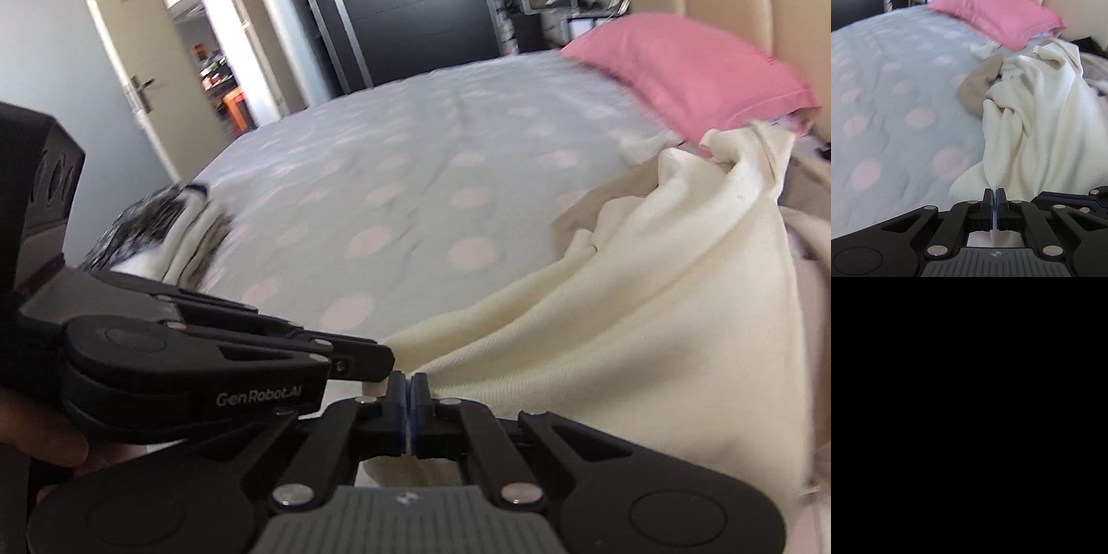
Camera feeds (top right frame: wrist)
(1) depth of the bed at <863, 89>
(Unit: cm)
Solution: I'd say 52.7 centimetres.
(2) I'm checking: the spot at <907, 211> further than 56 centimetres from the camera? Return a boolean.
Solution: false
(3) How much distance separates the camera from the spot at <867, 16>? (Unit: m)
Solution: Somewhere near 1.798 metres.
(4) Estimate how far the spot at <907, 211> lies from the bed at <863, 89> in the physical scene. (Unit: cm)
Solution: It comes to 41.7 centimetres.
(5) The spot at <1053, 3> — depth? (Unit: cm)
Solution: Maybe 83.8 centimetres.
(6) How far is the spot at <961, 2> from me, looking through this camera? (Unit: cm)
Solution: The depth is 90.1 centimetres.
